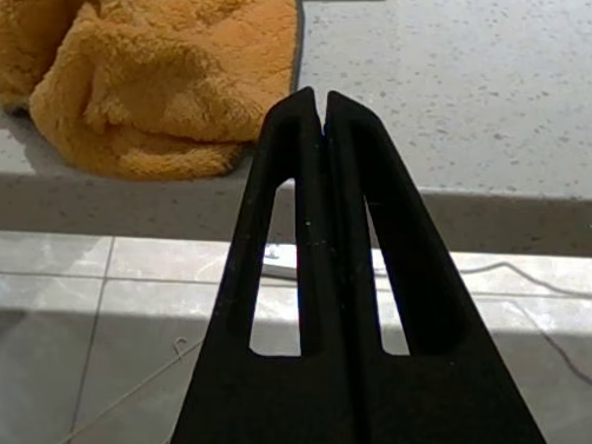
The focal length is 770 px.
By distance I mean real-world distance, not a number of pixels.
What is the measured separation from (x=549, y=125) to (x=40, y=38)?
0.779 ft

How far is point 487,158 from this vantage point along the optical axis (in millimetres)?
348

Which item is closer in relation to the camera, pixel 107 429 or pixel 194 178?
pixel 194 178

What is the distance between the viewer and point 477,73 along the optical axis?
1.288 feet

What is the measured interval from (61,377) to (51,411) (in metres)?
0.060

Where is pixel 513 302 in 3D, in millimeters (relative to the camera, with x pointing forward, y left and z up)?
(1421, -391, -141)

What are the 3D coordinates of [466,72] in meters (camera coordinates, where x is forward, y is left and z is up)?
(0.392, -0.087, 0.078)

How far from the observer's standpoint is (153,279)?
1.428 metres

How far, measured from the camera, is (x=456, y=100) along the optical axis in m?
0.376

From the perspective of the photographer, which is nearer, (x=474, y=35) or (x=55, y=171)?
(x=55, y=171)

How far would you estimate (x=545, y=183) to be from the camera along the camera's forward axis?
0.338 metres

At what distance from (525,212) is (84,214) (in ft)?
0.625

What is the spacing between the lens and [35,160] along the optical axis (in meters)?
0.316

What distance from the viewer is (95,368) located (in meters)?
1.307

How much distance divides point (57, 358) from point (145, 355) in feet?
0.496

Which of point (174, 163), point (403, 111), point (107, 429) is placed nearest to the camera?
point (174, 163)

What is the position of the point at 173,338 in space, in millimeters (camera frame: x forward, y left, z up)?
(1352, 218, -201)

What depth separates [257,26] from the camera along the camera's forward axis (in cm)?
39.7

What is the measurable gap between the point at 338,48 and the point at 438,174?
0.340 ft

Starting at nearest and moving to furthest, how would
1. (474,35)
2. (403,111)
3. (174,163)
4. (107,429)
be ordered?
(174,163) < (403,111) < (474,35) < (107,429)

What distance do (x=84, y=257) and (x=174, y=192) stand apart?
3.899ft

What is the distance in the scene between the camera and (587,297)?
4.708 ft

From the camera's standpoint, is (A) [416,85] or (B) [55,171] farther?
(A) [416,85]
